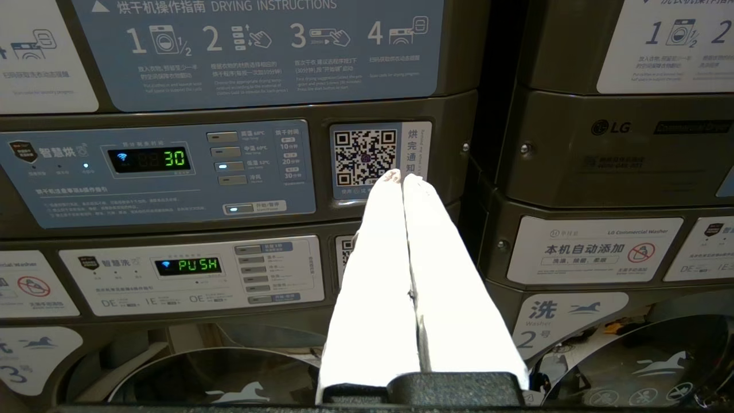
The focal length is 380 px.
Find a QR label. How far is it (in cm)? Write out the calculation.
Pixel: (365, 151)
Edges: (331, 165), (429, 160)
Size in the image = √((429 − 331)² + (165 − 160)²) = 98 px
Actual size ≈ 10.1 cm
Depth = focal length × actual size ÷ size in the image = 380 × 10.1 ÷ 98 = 39.2 cm
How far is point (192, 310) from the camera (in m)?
0.470
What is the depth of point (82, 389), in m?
0.594
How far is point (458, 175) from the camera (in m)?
0.428
